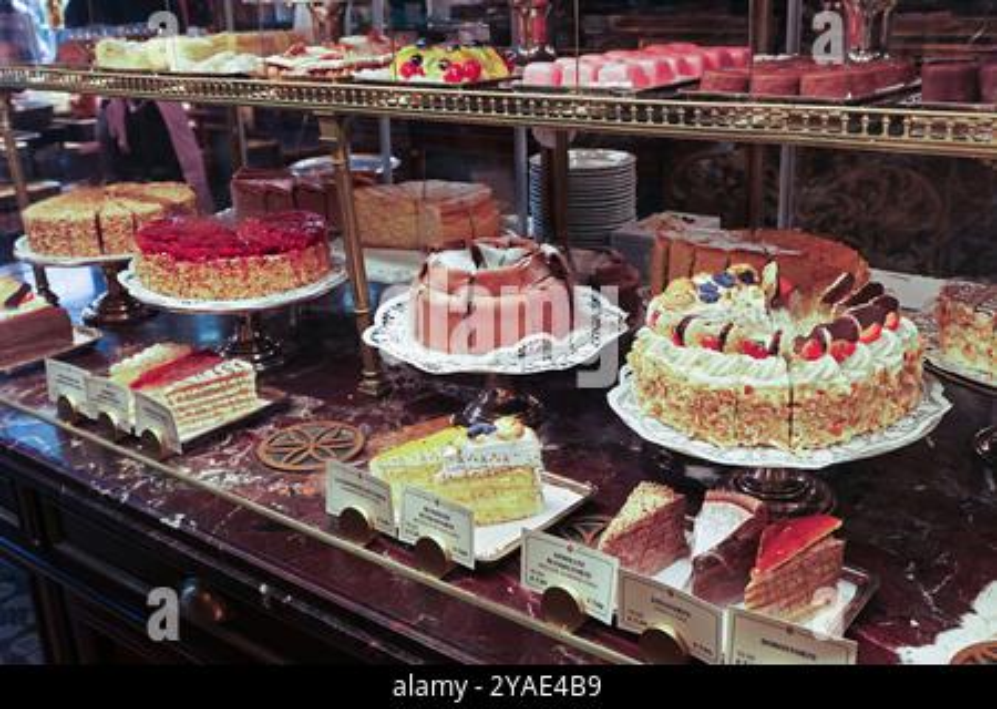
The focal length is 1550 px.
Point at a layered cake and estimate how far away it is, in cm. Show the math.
Location: (776, 360)
Endpoints: (630, 355), (920, 364)
Apparent size = √((920 - 630)² + (364 - 355)²) = 290 px
Actual size ≈ 27.0 cm
Depth = focal length · actual size / apparent size = 1550 · 27.0 / 290 = 144.3 cm
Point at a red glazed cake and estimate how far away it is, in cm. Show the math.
Location: (233, 255)
Endpoints: (136, 262), (326, 251)
Apparent size = √((326 - 136)² + (262 - 251)²) = 190 px
Actual size ≈ 23.1 cm
Depth = focal length · actual size / apparent size = 1550 · 23.1 / 190 = 188.4 cm
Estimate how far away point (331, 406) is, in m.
1.834
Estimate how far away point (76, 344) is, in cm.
205.8
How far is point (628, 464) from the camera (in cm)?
164.5
